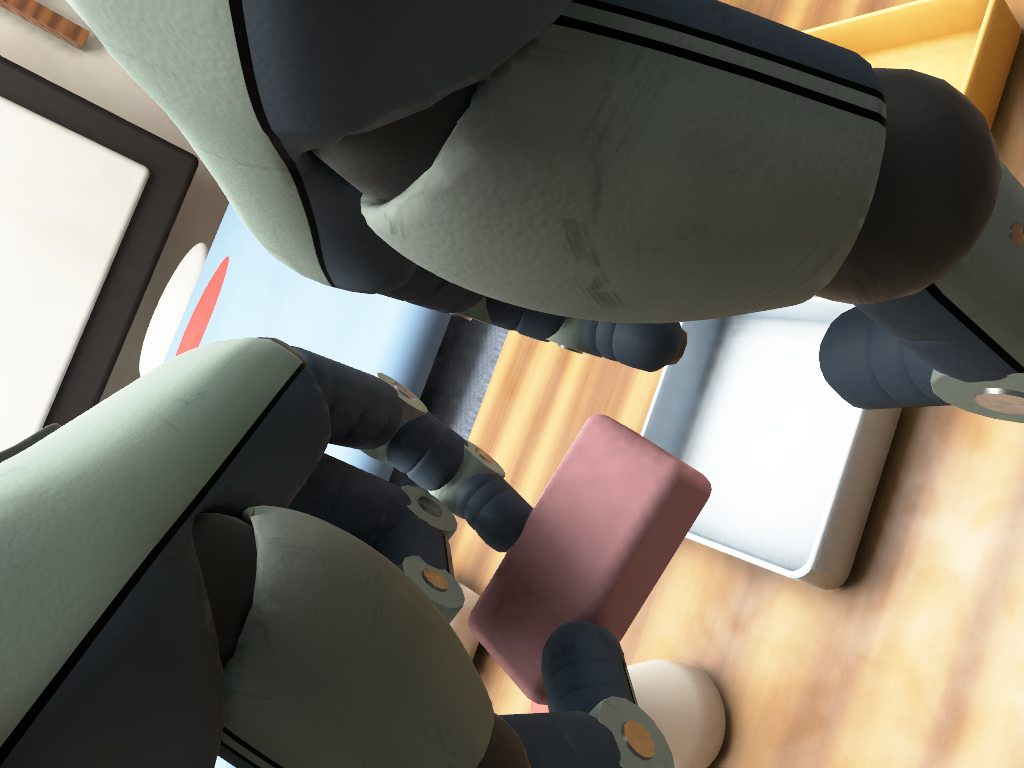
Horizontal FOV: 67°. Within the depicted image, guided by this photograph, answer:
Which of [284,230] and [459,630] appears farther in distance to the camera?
[459,630]

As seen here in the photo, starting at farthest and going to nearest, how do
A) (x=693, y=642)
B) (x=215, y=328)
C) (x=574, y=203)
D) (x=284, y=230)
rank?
(x=215, y=328), (x=693, y=642), (x=284, y=230), (x=574, y=203)

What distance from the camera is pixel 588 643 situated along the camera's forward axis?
0.406 feet

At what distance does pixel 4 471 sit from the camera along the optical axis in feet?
0.239

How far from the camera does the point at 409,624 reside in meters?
0.083

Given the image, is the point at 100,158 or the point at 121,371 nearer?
the point at 100,158

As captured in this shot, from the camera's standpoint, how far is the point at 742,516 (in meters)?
0.400

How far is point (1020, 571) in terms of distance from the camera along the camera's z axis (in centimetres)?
30.2

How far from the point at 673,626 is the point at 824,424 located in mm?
132

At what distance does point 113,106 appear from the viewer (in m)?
2.882

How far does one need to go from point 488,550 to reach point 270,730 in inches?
18.97

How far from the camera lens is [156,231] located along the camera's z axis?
8.747ft

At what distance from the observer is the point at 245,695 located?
73mm

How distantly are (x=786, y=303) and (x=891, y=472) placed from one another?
330mm

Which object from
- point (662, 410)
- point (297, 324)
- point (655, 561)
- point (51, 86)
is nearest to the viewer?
point (655, 561)

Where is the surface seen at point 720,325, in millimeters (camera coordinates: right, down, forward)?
(121, -34, 450)

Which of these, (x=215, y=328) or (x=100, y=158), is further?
(x=100, y=158)

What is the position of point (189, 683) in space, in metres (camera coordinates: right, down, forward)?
(-0.027, 0.025, 0.066)

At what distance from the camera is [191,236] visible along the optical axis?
10.163 ft

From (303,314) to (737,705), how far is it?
1.168 metres

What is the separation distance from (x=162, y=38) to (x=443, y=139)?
1.8cm

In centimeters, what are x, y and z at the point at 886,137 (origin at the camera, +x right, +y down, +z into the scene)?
(2.7, -1.8, 5.7)
